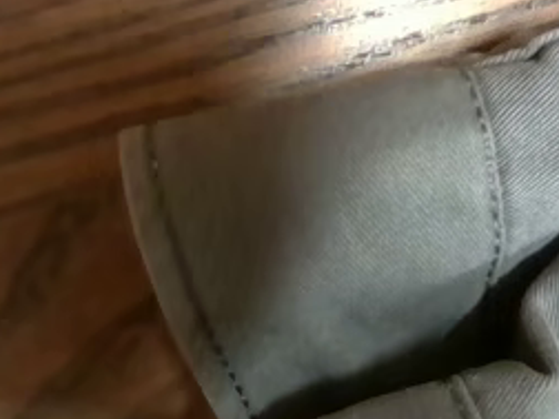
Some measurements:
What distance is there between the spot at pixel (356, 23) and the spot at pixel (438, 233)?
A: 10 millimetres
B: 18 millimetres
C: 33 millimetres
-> C
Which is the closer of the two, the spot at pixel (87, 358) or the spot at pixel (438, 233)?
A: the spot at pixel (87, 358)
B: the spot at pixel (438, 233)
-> B
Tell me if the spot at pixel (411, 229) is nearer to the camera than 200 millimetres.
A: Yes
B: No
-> A
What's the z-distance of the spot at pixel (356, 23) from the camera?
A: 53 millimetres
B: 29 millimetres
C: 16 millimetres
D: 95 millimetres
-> D
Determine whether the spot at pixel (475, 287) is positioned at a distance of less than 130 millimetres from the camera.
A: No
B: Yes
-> B
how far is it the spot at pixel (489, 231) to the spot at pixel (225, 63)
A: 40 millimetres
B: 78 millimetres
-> A
